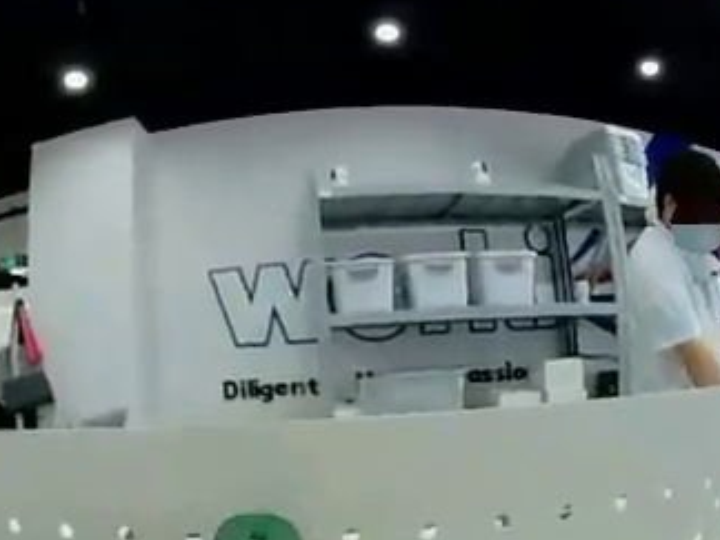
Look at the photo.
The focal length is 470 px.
the spot at pixel <310, 112> camera range: 2.76 metres
lens-to-spot at pixel <227, 332> distance: 2.44 metres
the spot at pixel <116, 163> camera range: 2.32 metres
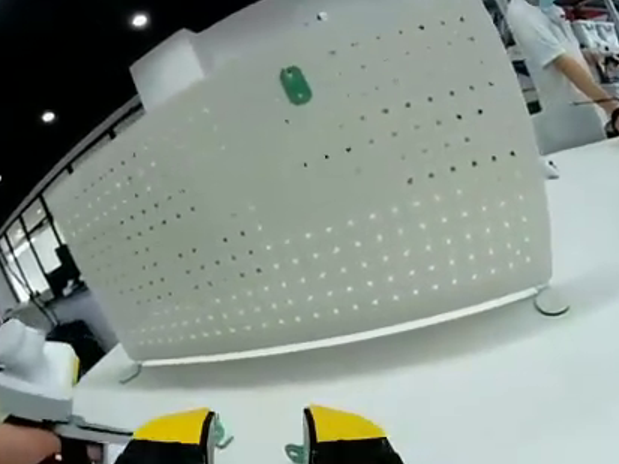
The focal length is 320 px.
the spot at pixel <260, 12> camera range: 2.37 metres
lens-to-spot at pixel <474, 220> distance: 0.32 metres
the spot at pixel <302, 267> camera range: 0.38 metres
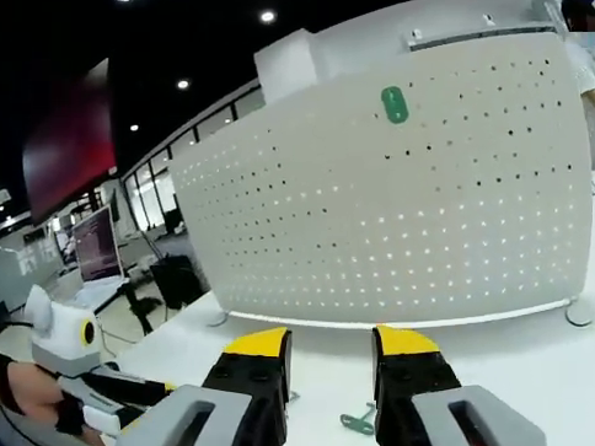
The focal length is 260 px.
the spot at pixel <257, 57> camera range: 2.58 metres
lens-to-spot at pixel <459, 150> distance: 0.24 metres
the spot at pixel <273, 76> camera range: 2.55 metres
